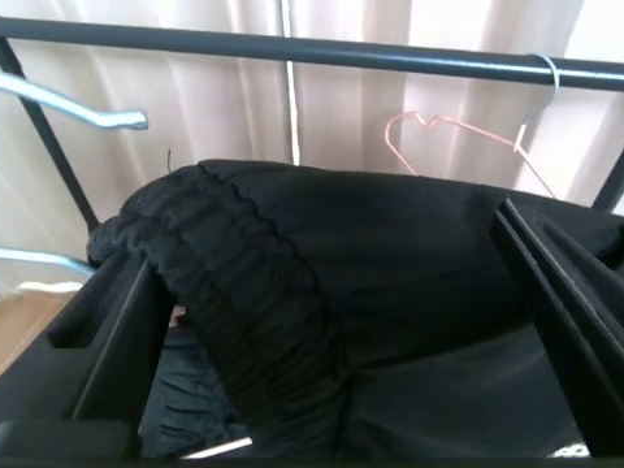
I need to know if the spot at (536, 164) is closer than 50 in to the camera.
Yes.
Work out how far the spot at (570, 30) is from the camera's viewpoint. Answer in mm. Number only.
522
